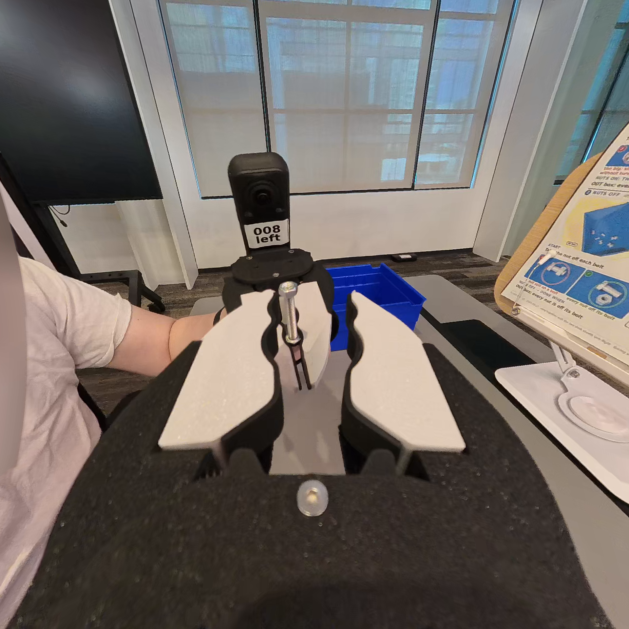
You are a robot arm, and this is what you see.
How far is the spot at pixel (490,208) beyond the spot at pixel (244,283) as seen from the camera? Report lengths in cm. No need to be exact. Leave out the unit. 282
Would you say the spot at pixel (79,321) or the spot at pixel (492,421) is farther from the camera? spot at pixel (79,321)
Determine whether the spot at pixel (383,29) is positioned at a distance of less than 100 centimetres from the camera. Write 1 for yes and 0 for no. 0
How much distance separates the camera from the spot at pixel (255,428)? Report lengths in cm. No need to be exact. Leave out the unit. 7
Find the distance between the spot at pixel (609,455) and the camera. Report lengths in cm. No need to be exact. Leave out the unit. 34
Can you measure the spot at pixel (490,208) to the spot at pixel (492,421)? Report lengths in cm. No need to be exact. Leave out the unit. 379
